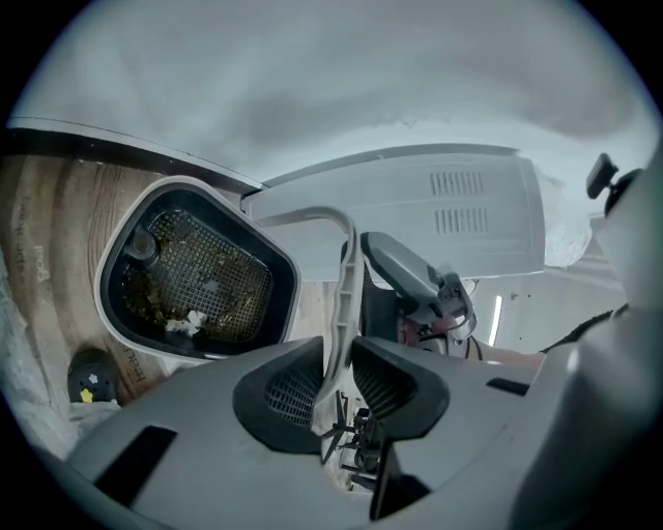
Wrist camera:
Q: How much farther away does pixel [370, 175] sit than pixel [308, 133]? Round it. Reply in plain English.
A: It's 7 centimetres farther away.
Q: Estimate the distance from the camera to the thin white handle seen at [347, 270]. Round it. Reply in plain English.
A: Its depth is about 11 centimetres.
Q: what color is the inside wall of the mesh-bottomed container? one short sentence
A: The inside wall is black.
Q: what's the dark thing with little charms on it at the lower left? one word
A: shoe
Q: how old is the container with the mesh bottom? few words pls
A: can't tell from the photo
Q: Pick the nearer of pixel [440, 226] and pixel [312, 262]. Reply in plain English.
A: I'd say pixel [440, 226].
